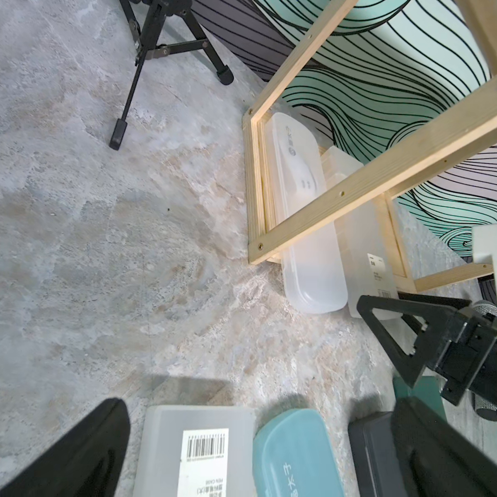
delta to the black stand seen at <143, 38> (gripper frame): 102 millimeters left, then 134 millimeters up, then 231 millimeters forward.
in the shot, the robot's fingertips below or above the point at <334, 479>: Above.
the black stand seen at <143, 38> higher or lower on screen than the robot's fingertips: Higher.
